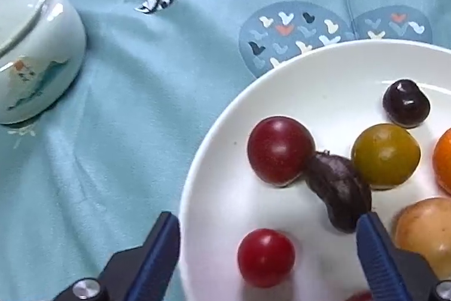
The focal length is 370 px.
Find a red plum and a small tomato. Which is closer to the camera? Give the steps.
Red plum: pixel (280, 149), depth ≈ 20.6 cm
Small tomato: pixel (265, 257), depth ≈ 17.7 cm
Comparison: 17.7 < 20.6
Answer: small tomato
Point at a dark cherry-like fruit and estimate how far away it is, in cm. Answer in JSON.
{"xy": [405, 103], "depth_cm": 22.9}
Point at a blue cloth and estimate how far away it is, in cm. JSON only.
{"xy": [75, 186], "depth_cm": 23.8}
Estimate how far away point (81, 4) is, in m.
0.364
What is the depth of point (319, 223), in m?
0.212
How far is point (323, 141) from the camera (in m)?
0.242
